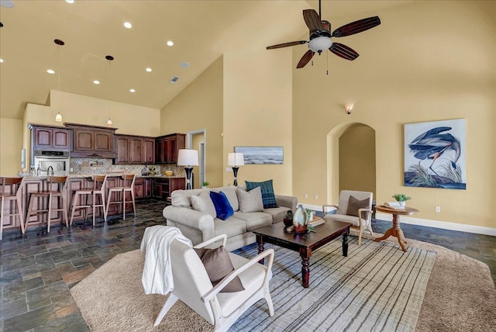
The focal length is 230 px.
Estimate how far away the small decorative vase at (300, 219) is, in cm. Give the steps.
Edges: (300, 205), (300, 234)
Physical span ≈ 34.4 cm
Span in pixels = 234 - 205 = 29 px
Depth = focal length · physical span / span in pixels = 230 · 34.4 / 29 = 272.8 cm
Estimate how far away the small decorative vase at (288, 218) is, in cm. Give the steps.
Edges: (289, 209), (287, 227)
Physical span ≈ 22.7 cm
Span in pixels = √((289 - 287)² + (227 - 209)²) = 18 px
Depth = focal length · physical span / span in pixels = 230 · 22.7 / 18 = 290.1 cm
